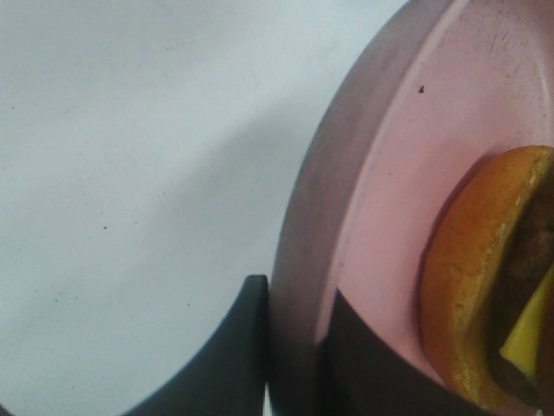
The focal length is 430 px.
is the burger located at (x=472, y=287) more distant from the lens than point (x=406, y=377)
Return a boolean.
true

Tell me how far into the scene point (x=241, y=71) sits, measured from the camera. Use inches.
12.3 in

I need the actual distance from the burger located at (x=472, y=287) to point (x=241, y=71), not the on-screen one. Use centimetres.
22.6 cm

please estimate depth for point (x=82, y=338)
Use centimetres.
25.3 cm

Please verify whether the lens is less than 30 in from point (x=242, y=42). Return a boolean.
true

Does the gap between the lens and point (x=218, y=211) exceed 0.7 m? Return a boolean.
false

